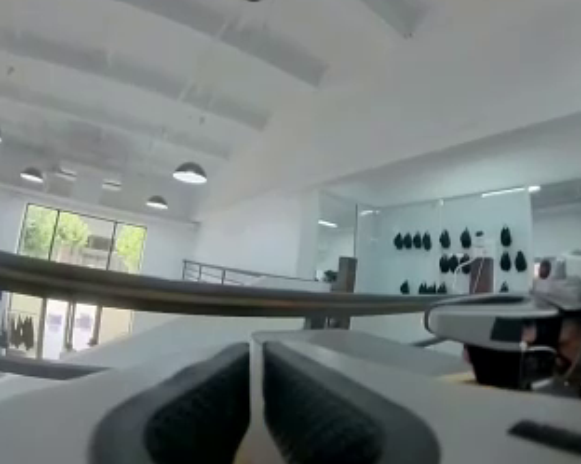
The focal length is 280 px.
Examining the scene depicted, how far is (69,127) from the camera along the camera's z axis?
14.049 ft

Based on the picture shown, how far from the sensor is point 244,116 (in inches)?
173.15

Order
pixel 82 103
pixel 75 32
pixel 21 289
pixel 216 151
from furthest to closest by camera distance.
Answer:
pixel 216 151
pixel 82 103
pixel 75 32
pixel 21 289

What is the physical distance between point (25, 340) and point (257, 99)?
783.1cm

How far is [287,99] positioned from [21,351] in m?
8.398

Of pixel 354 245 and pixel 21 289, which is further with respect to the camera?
pixel 354 245

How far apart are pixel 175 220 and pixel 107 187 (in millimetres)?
1784

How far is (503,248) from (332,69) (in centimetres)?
322.5

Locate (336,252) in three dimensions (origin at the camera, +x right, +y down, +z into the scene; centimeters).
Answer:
(79.5, 36.0, 491.5)

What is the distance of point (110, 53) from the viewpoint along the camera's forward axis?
291.1cm

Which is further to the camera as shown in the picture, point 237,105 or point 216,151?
point 216,151

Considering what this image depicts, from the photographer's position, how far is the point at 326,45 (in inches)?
117.21

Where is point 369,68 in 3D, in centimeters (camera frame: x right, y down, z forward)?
(94.8, -184.3, 288.5)

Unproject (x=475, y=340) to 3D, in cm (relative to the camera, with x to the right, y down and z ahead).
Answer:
(14.8, 8.7, 20.3)

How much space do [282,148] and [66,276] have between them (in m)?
3.889

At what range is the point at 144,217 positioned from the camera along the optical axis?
586.0cm

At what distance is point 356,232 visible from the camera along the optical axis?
15.785ft

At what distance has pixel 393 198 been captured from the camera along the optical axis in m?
4.420

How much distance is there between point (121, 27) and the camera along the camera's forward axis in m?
2.502

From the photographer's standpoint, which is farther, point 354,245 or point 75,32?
point 354,245

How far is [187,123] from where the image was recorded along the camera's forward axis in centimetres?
459.3

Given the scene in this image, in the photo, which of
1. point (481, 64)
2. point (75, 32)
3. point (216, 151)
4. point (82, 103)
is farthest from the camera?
point (216, 151)

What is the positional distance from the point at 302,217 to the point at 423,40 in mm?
2591
